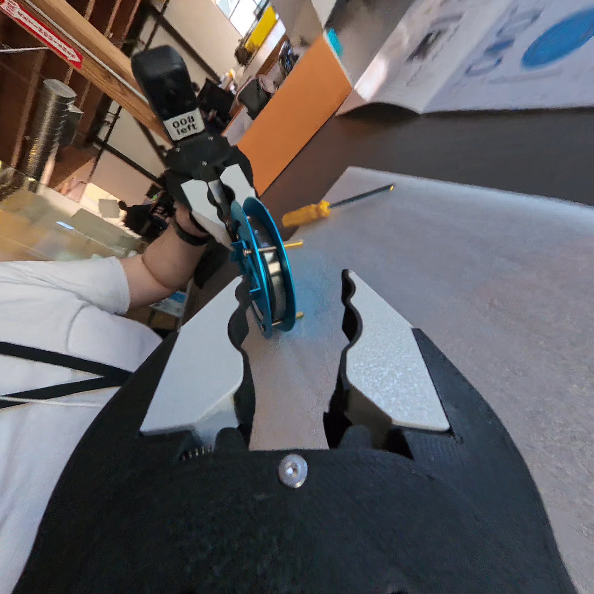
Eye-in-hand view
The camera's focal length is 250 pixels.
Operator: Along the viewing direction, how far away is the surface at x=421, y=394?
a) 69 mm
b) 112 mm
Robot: a)
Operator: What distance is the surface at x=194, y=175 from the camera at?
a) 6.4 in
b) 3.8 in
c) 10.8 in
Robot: c)
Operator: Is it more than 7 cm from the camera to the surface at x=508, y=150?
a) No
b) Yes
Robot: b)
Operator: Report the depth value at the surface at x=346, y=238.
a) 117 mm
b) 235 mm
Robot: b)
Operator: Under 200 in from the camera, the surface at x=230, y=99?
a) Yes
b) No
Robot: a)
